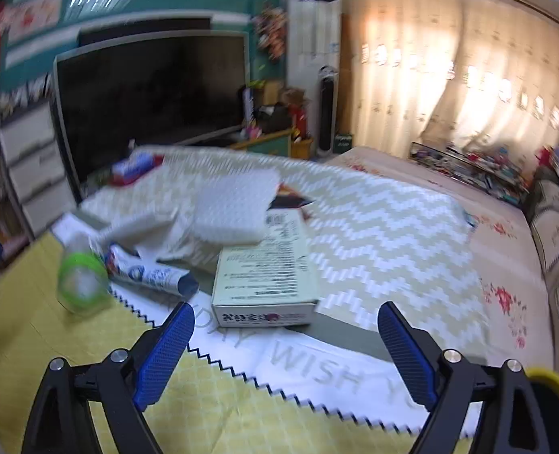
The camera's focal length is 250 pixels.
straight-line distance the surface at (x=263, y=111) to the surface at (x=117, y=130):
115.3 cm
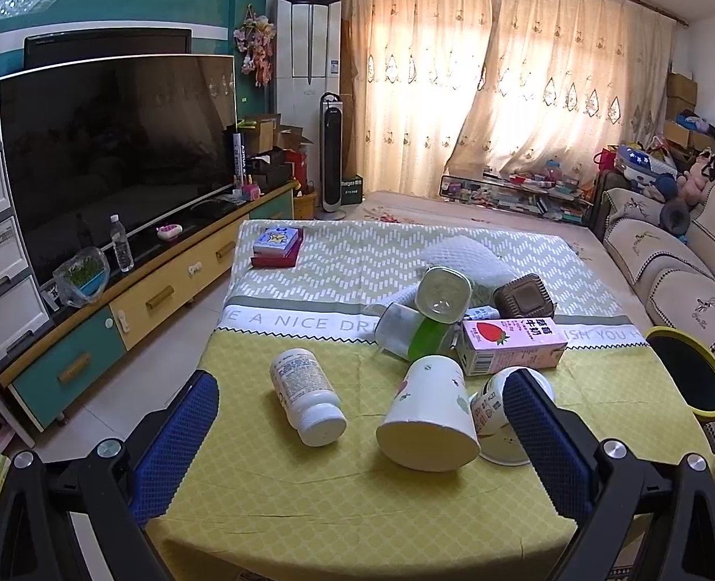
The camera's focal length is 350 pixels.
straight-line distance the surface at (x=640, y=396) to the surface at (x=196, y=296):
183.7 cm
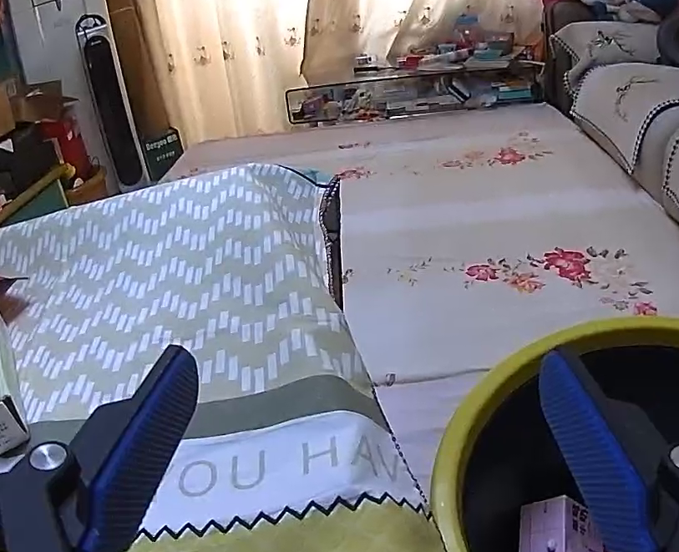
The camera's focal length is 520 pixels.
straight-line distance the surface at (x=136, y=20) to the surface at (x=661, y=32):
261.9 cm
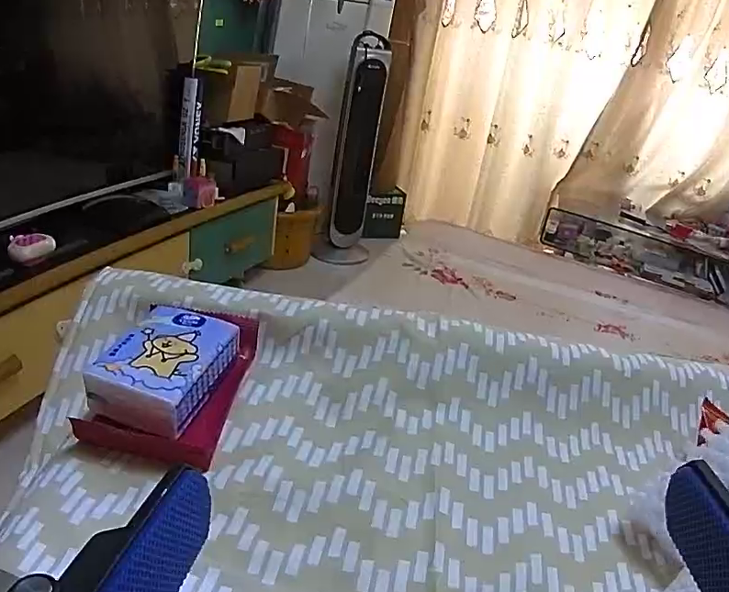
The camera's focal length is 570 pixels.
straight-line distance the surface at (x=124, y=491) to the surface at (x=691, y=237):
262.0 cm
